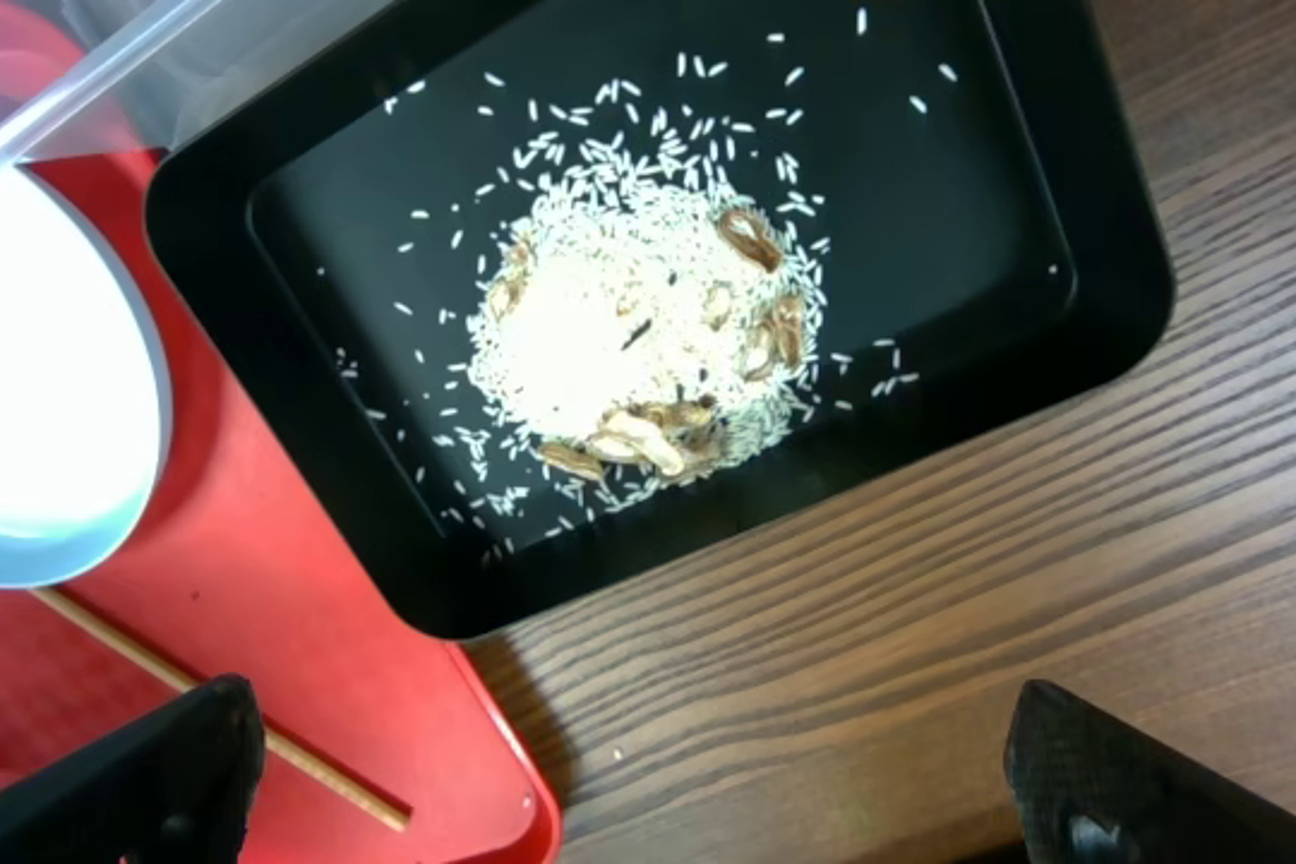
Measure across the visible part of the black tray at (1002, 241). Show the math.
Real size ≈ 27.0 cm
Edge pixels: (251, 394), (1102, 54)
Size in the image = √((1102 - 251)² + (394 - 54)²) = 916 px
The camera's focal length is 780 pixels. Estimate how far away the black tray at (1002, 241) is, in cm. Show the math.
Depth = focal length × real size / size in the image = 780 × 27.0 / 916 = 23.0 cm
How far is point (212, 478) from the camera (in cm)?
31.6
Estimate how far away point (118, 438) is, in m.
0.310
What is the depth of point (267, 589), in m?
0.331
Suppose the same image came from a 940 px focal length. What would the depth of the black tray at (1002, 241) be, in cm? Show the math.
Depth = focal length × real size / size in the image = 940 × 27.0 / 916 = 27.7 cm
